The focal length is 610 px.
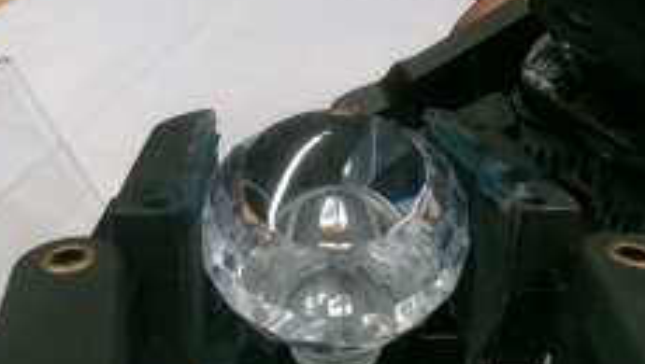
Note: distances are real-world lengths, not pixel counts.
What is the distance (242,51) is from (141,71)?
7.0 centimetres

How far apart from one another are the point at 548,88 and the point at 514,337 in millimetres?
67

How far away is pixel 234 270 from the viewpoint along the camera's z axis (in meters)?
0.084

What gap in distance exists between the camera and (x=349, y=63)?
16.32 inches

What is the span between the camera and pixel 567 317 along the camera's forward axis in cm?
8.1

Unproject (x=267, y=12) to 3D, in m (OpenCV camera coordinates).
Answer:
(-0.042, -0.128, 0.464)

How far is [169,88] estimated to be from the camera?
383mm

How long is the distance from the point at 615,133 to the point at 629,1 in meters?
0.033

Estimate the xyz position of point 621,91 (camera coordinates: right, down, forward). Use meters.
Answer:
(0.061, -0.019, 0.130)

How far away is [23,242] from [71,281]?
0.240 metres

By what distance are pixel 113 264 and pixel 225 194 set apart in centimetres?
2.1

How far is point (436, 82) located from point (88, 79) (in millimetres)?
295

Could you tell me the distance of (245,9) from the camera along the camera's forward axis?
465 mm

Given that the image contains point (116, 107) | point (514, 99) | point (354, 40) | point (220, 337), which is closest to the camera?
point (220, 337)

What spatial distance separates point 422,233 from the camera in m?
0.085

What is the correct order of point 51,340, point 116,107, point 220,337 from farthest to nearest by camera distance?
point 116,107
point 220,337
point 51,340

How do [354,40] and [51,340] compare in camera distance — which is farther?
[354,40]

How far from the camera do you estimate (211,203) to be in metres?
0.090

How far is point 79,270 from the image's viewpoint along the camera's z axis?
74mm

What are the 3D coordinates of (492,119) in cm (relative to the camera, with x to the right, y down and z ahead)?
(3.9, -1.5, 14.5)

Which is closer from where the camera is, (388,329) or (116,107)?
(388,329)

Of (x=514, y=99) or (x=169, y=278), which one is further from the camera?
(x=514, y=99)

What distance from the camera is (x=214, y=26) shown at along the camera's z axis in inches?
17.46
